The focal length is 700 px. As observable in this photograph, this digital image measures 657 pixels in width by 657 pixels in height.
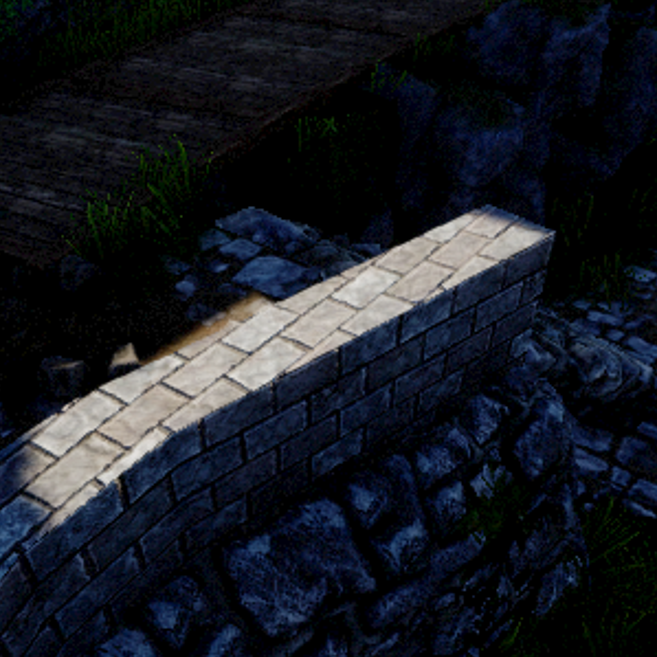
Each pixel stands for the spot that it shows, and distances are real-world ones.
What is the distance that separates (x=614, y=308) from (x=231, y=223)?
450 centimetres

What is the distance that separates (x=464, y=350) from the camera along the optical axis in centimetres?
373

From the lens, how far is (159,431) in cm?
257

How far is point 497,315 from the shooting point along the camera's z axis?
3.78m

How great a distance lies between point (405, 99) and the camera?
7.86 m

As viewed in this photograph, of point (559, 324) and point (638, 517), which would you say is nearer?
point (638, 517)

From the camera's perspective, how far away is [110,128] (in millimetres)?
6747

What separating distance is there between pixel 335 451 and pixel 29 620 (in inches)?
64.0

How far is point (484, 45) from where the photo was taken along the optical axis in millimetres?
8419

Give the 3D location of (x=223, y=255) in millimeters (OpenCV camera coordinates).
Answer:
(-745, -480, 4925)

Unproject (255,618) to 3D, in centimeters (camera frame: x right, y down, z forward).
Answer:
(-32, 130, 299)

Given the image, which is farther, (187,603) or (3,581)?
(187,603)

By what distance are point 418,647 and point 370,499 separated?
96cm

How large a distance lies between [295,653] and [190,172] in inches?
156

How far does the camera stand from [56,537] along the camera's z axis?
220cm

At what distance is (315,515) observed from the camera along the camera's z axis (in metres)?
3.26

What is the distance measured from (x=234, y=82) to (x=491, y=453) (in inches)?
210

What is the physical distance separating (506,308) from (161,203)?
8.99ft

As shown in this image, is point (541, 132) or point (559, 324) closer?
point (559, 324)

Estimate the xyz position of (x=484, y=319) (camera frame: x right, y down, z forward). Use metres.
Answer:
(0.76, -0.02, 3.71)

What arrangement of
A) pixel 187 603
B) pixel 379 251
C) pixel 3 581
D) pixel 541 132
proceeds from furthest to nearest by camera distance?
pixel 541 132, pixel 379 251, pixel 187 603, pixel 3 581

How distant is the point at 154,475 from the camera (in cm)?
256

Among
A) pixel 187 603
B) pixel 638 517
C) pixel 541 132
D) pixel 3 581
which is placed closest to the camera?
pixel 3 581
